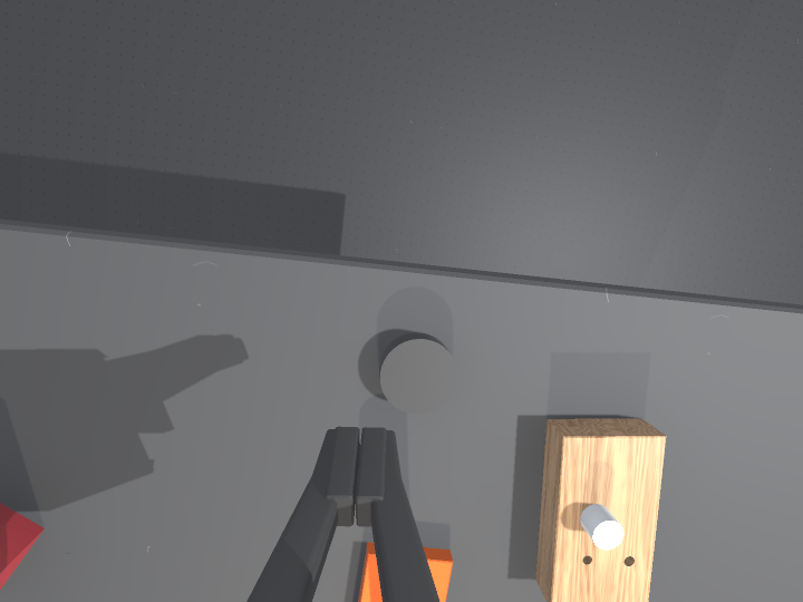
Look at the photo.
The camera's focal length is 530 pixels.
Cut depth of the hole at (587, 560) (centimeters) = 0.4
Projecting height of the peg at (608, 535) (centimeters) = 1.3
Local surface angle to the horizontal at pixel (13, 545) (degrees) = 90
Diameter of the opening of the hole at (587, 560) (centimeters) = 0.4
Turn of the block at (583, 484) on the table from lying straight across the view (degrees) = 89
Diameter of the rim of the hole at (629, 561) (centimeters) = 0.5
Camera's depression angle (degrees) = 80
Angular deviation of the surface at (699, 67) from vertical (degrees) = 90
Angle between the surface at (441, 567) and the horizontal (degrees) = 1
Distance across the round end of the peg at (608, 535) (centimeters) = 1.3
